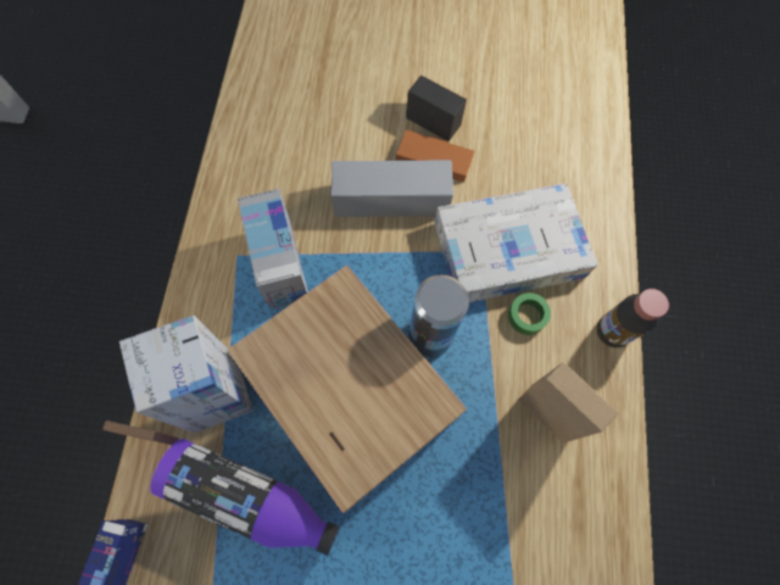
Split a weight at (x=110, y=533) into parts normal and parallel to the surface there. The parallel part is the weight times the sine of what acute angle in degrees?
0°
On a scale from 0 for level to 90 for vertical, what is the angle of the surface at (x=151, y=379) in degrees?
0°
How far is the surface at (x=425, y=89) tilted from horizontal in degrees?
0°
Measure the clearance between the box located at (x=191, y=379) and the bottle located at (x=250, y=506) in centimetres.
1.0 cm
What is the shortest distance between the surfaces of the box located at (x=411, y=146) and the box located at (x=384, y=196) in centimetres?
0.9 cm
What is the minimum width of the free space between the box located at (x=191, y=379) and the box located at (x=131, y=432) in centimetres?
1.8 cm
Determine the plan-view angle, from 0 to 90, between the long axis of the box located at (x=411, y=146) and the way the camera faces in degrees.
74°
